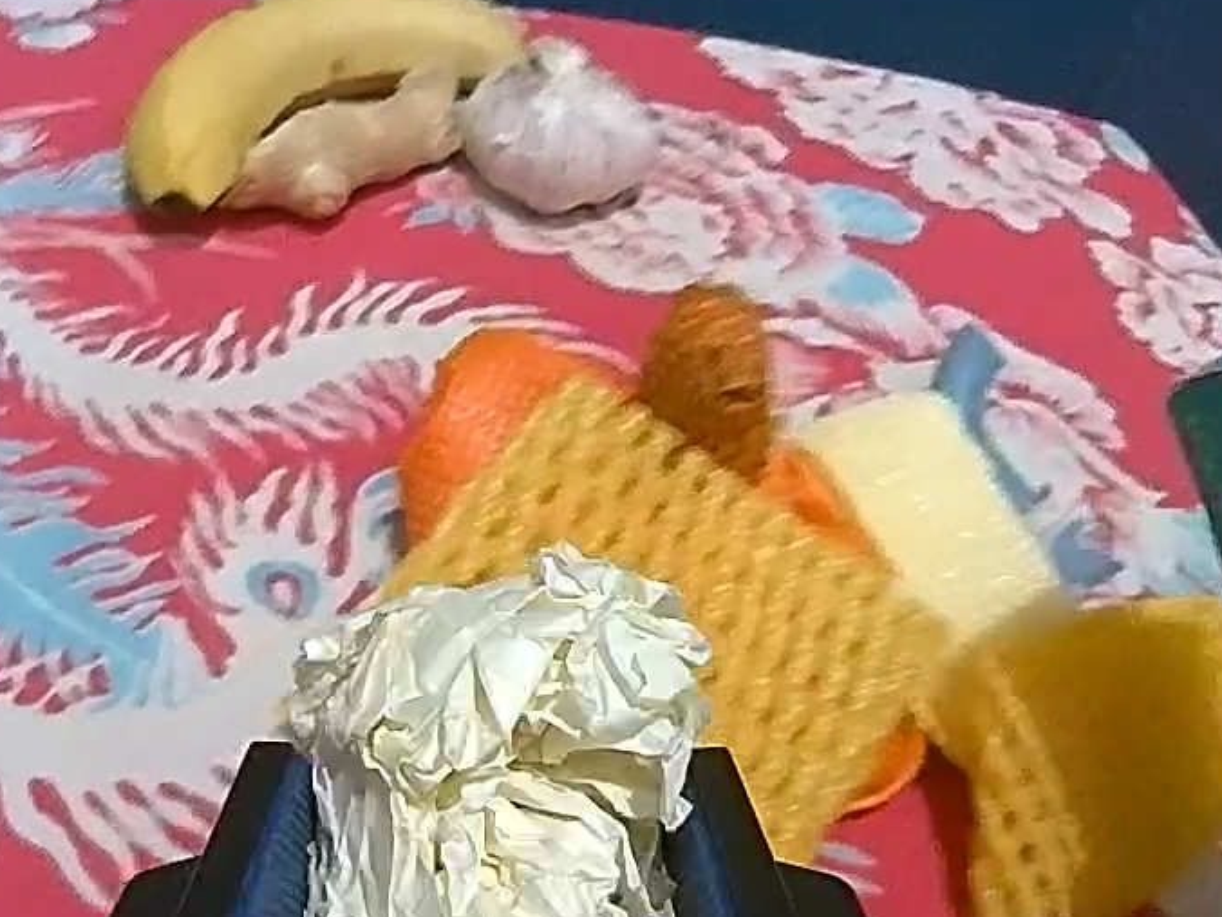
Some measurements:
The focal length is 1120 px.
- Which half of a mirrored copy of this photo contains the banana, right or left?
= right
- Turning the picture a quarter turn clockwise, is the crumpled white paper ball then below or above the orange peel?
= above
- To set a block down between the garlic bulb and the banana in the image, which side of the banana should it go on, right or left?
= right
- From the camera's view, is it untrue that the orange peel is not to the right of the crumpled white paper ball?
= yes
- If a level laser beam moves upward across the image from its bottom, which of the garlic bulb or the orange peel does it cross first?
= the orange peel
